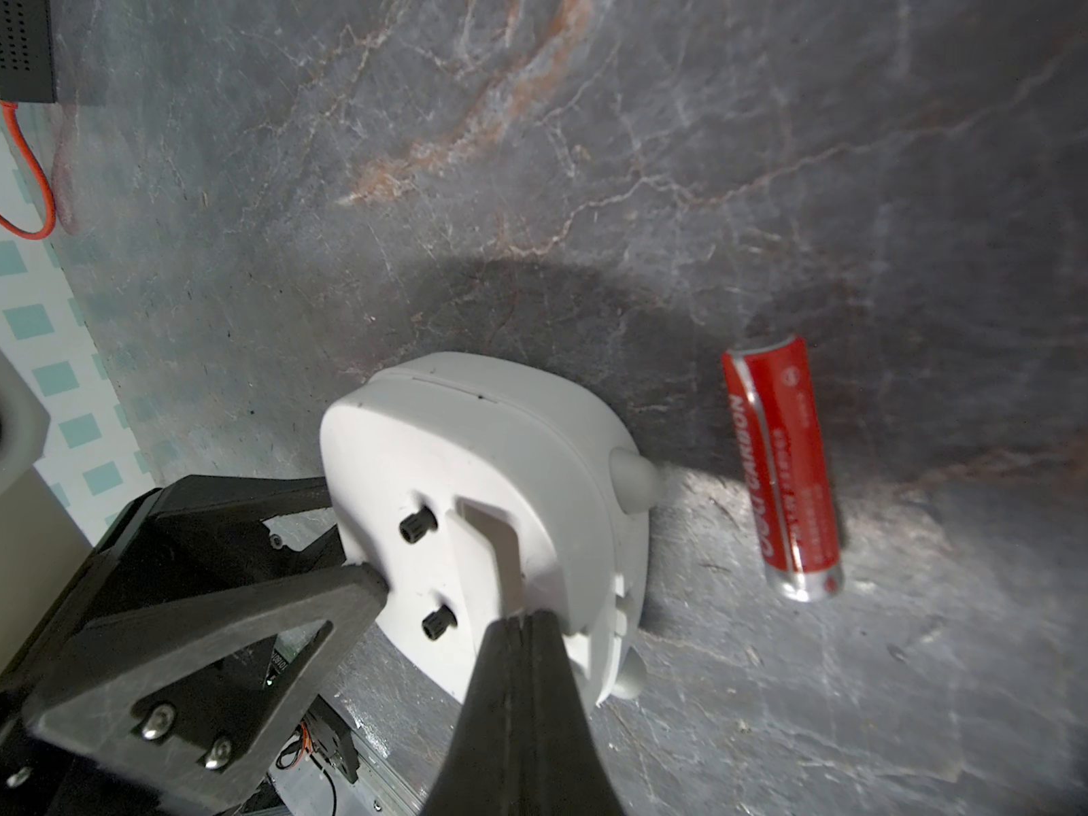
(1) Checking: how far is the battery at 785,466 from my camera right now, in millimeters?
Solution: It's about 82 mm away.
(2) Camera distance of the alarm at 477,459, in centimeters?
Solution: Maybe 9.6 cm.
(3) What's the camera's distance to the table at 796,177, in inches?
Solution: I'd say 3.0 in.
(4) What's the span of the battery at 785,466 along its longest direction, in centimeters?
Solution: 4.7 cm or so.
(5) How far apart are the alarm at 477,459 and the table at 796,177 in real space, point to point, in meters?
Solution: It comes to 0.075 m.
